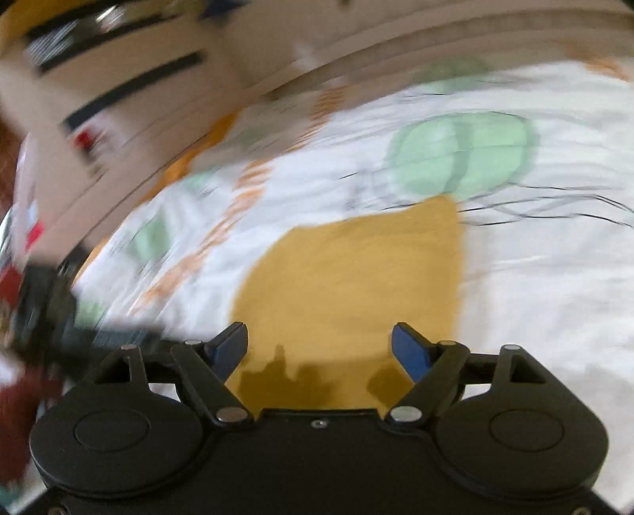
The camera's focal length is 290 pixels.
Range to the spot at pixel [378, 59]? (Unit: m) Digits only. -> 0.923
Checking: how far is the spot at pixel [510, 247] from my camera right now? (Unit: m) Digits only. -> 0.207
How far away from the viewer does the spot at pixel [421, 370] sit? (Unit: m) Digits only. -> 0.099
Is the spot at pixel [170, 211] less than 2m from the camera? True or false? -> true
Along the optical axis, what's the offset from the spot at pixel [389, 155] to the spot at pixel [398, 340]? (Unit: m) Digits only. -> -0.321
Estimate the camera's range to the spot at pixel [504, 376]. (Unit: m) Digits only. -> 0.065
